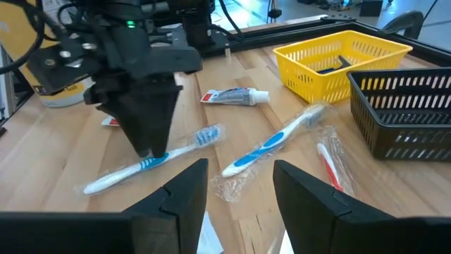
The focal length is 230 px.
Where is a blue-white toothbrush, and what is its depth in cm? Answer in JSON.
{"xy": [309, 117], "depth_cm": 27.8}
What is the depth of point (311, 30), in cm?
53.6
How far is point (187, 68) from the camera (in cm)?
19.2
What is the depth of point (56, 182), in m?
0.259
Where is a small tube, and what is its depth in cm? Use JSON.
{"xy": [237, 96], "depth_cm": 33.5}
